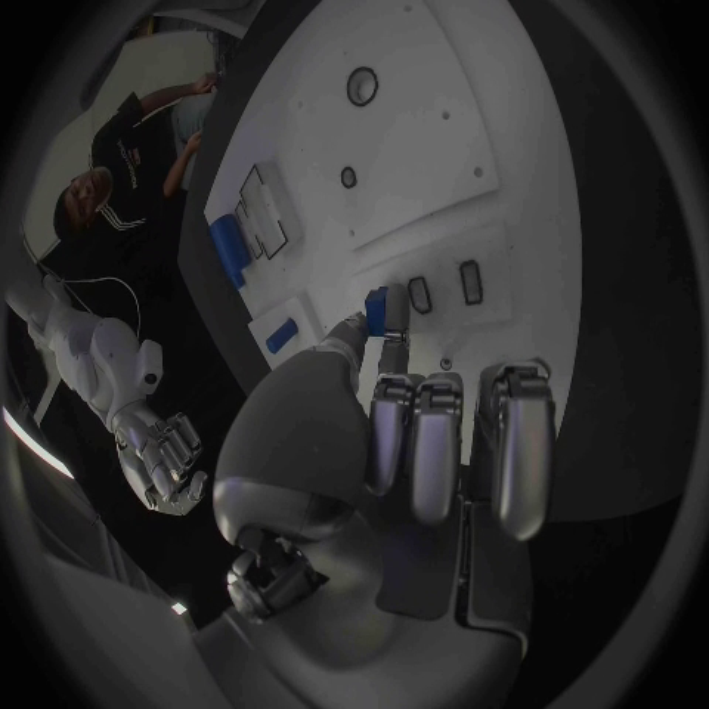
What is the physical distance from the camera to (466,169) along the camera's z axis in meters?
0.082

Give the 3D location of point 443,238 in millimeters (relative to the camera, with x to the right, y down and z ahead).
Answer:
(55, -60, 113)

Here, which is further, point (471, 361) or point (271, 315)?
point (271, 315)

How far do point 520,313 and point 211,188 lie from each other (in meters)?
0.365

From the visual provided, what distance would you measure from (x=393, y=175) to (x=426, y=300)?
71 mm

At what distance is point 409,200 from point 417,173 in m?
0.014

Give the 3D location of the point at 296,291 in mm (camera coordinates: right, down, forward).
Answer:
(-68, -56, 212)

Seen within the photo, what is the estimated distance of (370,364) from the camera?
207 mm

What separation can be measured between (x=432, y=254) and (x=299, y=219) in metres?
0.120

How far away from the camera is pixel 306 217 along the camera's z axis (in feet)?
0.519

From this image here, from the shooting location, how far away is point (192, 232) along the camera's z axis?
29.0 centimetres

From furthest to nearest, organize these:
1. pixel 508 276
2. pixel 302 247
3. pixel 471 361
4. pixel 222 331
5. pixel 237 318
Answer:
pixel 222 331 > pixel 237 318 > pixel 302 247 > pixel 471 361 > pixel 508 276

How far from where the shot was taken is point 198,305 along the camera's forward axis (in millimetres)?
448

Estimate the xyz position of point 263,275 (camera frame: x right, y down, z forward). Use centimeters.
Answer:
(-11.8, -8.0, 22.8)

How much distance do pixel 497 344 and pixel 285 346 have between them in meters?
0.235

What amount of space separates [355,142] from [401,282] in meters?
0.084

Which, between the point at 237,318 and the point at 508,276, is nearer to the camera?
the point at 508,276

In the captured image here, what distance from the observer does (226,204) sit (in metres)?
0.198

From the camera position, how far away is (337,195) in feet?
0.421

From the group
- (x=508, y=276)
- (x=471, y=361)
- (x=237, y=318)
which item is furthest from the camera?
(x=237, y=318)

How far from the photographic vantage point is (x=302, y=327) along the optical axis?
216mm

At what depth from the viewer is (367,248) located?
0.147 meters

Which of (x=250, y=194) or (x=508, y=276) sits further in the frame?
(x=250, y=194)
